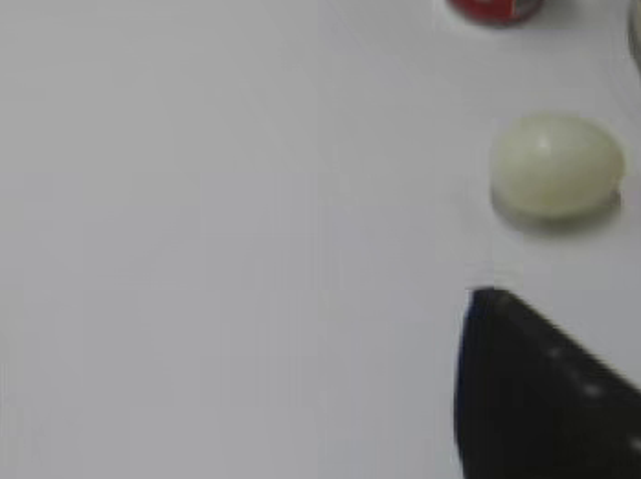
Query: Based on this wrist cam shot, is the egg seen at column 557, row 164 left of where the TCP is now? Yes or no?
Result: No.
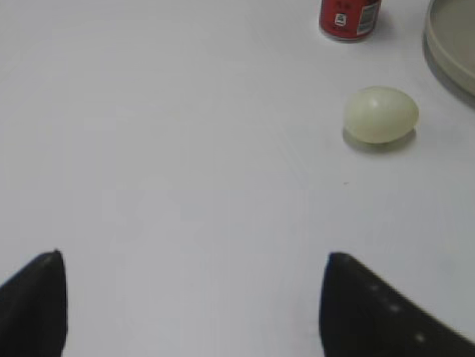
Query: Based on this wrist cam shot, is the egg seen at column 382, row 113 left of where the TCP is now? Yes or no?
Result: No.
